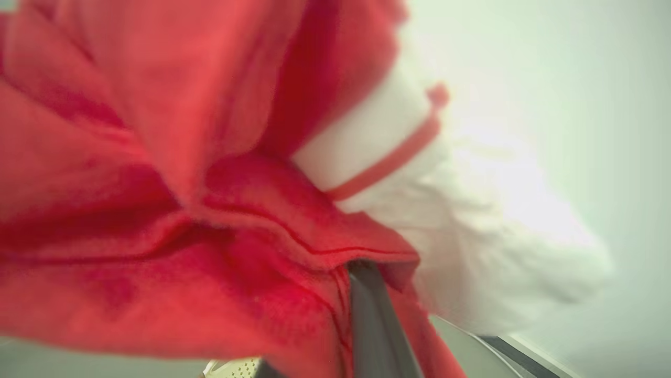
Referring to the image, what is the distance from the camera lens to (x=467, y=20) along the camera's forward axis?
0.418m

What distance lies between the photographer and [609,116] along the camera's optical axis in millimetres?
336

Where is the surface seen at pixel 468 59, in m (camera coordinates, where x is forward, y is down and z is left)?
(0.425, -0.249, -0.224)

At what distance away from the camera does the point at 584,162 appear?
0.372m

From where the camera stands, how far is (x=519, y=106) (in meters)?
0.411

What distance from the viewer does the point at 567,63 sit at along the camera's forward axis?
349mm

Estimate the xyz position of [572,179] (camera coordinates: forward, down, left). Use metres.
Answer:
(0.388, -0.045, -0.369)

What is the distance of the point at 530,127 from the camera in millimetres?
409

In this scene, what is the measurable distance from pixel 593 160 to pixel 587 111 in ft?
0.239

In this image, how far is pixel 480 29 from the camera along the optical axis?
16.18 inches

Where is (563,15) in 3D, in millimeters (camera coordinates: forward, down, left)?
(318, -253, -301)

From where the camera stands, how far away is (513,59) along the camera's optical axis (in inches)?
15.55

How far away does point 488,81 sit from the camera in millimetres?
426
